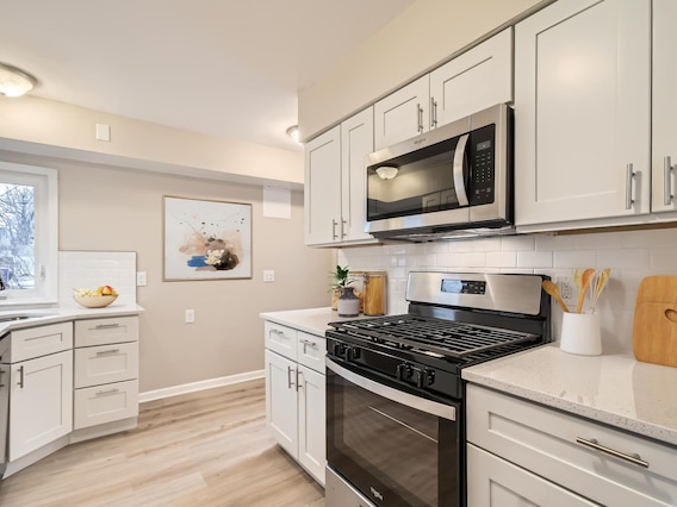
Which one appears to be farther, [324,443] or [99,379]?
[99,379]

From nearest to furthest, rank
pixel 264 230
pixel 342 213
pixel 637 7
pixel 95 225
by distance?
pixel 637 7 < pixel 342 213 < pixel 95 225 < pixel 264 230

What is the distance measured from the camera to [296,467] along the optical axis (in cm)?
212

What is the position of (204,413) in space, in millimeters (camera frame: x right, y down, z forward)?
(-1110, 1330, 2884)

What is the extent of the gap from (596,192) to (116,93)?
2913mm

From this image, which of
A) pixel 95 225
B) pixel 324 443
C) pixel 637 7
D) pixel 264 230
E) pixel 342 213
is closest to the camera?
pixel 637 7

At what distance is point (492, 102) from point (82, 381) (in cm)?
298

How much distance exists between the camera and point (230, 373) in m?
3.62

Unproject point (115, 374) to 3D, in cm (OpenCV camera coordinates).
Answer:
(-161, 87, 252)

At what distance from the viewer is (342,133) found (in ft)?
7.04

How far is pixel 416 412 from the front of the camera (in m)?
1.19

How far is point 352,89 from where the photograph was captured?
204 centimetres

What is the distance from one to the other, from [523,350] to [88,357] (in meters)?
2.71

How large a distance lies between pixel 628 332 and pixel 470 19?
1344 millimetres

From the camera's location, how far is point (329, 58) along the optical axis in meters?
2.12

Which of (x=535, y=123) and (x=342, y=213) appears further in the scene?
(x=342, y=213)

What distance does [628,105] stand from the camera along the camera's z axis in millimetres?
1020

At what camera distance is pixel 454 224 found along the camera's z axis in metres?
1.42

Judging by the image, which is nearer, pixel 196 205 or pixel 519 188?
pixel 519 188

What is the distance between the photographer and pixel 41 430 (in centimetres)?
215

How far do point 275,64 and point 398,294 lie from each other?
162 centimetres

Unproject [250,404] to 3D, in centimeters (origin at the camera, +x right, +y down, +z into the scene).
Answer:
(-77, 133, 307)

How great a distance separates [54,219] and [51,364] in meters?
1.21
